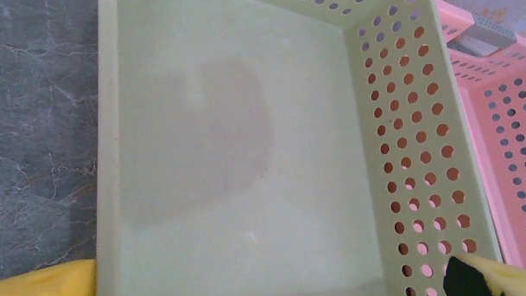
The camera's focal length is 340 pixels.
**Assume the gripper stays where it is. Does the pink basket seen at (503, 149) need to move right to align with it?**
no

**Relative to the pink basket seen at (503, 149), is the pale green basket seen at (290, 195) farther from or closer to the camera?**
closer

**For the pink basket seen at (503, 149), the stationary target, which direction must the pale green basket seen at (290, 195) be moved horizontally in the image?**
right

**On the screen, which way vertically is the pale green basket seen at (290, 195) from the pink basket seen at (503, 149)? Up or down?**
down

